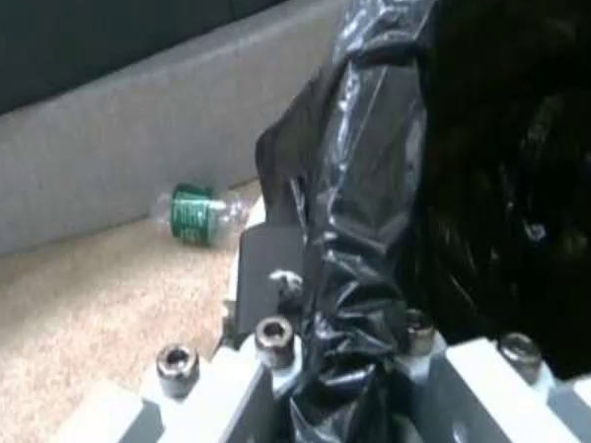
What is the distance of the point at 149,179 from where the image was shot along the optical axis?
2.096 feet

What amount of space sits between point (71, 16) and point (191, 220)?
0.231m

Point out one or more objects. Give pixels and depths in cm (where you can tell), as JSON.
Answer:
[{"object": "bag liner", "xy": [407, 138]}, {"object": "green-labelled bottle", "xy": [195, 211], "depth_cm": 60.3}]

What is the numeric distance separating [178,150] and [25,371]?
0.907 feet

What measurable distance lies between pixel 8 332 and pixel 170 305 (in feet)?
0.667

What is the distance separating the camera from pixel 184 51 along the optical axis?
22.95 inches

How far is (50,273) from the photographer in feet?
2.019

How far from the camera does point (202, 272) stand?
23.82 inches

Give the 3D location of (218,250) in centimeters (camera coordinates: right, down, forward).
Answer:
(-10.3, 2.9, 62.6)

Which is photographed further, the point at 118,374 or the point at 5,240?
the point at 5,240

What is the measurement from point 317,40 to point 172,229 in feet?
0.906

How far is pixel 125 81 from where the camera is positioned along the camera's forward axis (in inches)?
22.15

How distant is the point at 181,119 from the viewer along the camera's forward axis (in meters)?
0.612

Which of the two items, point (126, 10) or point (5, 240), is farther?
point (5, 240)

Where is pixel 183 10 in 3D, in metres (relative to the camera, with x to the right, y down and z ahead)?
(-0.138, -0.192, 0.565)

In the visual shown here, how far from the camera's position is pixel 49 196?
0.608 metres

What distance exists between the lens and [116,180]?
626 millimetres
